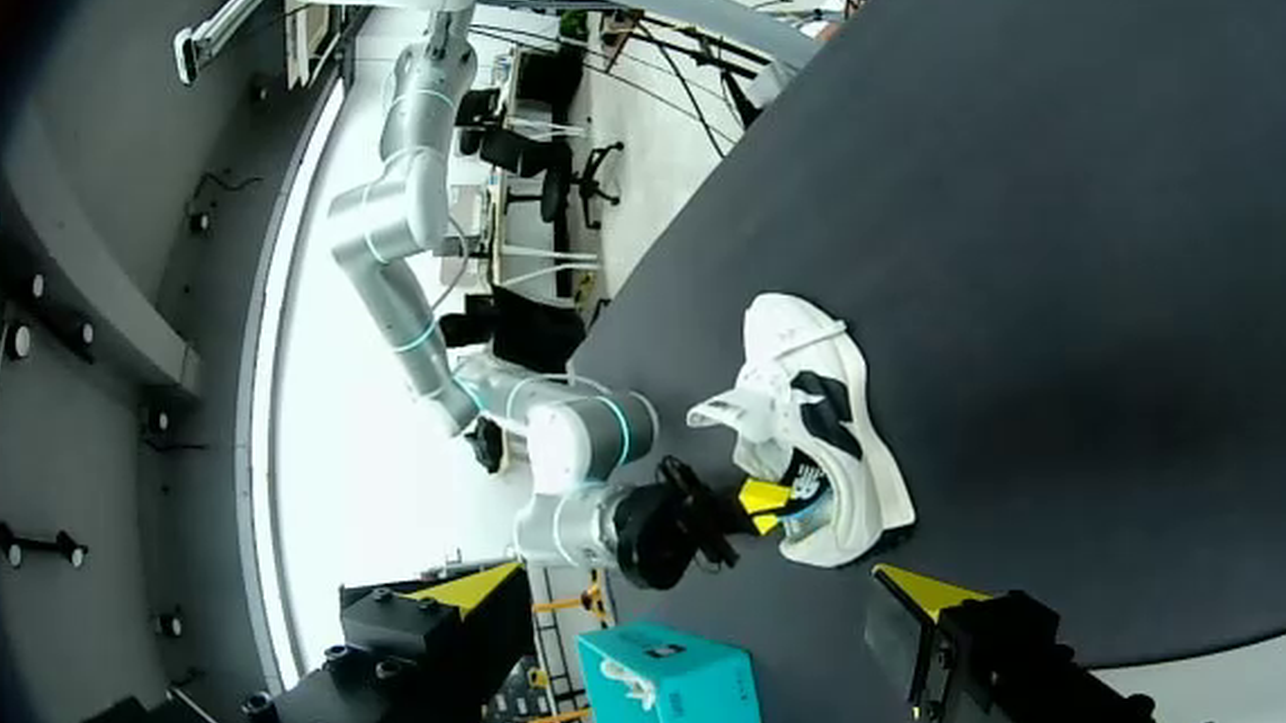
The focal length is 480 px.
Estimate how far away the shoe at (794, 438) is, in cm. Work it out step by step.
Actual size ≈ 13.6 cm
Endpoints: (749, 472), (866, 387)
Size in pixels = √((866 − 749)² + (472 − 387)²) = 145 px
Distance from the camera = focal length × actual size / size in pixels = 480 × 13.6 / 145 = 45.0 cm
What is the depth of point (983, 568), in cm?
32.9
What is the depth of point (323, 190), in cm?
294.6
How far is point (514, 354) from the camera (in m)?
2.435
